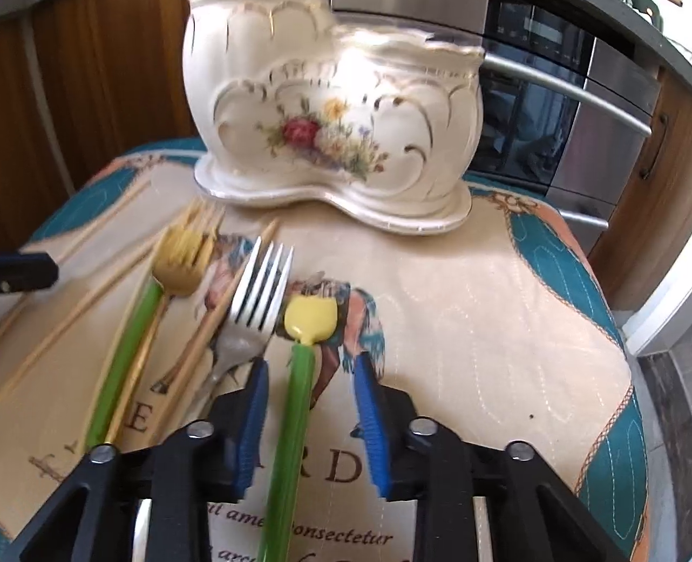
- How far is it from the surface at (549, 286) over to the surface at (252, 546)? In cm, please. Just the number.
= 20.6
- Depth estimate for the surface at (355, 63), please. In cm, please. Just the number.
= 12.9
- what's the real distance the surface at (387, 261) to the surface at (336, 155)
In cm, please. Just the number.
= 6.4
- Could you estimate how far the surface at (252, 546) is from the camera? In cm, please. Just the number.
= 8.3
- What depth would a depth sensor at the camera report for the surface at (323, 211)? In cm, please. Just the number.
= 21.2
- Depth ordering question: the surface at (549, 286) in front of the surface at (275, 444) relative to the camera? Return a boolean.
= false
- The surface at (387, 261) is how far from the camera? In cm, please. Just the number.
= 18.5
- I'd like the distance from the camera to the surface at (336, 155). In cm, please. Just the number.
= 16.4
